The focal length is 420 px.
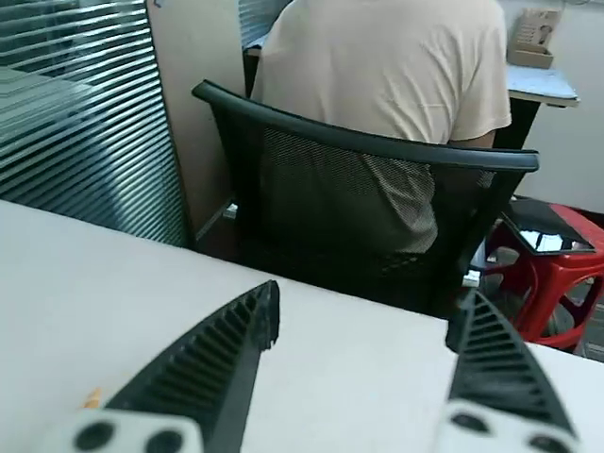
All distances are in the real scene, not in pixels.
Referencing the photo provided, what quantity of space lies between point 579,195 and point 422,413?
7.736ft

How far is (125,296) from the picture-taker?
51.4cm

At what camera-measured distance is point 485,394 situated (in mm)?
80

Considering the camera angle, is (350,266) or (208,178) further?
(208,178)

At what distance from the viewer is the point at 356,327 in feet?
1.672

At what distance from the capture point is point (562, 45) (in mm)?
2032

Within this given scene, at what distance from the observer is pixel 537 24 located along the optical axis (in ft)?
6.436

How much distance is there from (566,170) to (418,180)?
2057 mm

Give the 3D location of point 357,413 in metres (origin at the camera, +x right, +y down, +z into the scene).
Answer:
(0.046, 0.185, 0.422)

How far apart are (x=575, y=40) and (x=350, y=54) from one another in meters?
1.825

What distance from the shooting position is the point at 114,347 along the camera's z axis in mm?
456

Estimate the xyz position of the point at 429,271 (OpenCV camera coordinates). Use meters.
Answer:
(0.219, 0.082, 0.783)

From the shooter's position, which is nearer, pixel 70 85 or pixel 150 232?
pixel 70 85

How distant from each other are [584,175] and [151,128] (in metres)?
2.190

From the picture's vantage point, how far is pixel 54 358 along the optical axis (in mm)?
439

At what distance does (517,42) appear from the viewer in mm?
2018

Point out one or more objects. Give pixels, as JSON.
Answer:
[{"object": "black mesh chair", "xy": [377, 216]}]

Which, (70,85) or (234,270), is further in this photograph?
(70,85)
